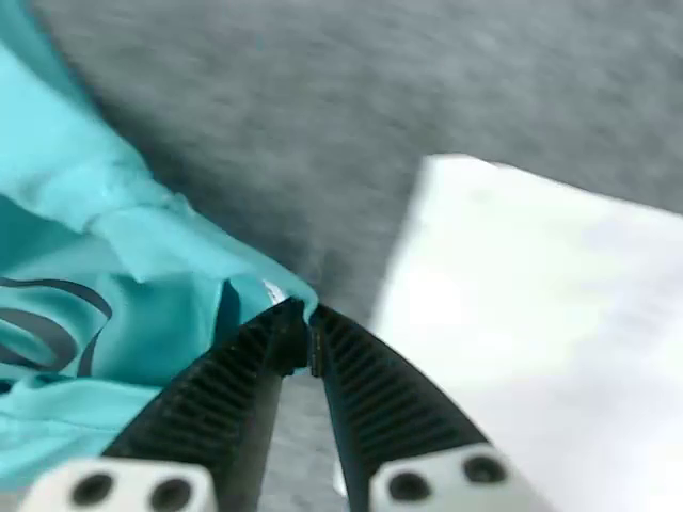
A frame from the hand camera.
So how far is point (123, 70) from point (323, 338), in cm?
Close to 11.9 centimeters.
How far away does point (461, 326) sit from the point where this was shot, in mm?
Approximately 177 millimeters.
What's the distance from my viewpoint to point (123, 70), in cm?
Estimated at 16.8 centimeters.
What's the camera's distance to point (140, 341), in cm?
About 16.8 centimeters from the camera.
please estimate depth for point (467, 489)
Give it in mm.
About 74 millimeters.
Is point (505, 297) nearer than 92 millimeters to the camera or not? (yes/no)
no
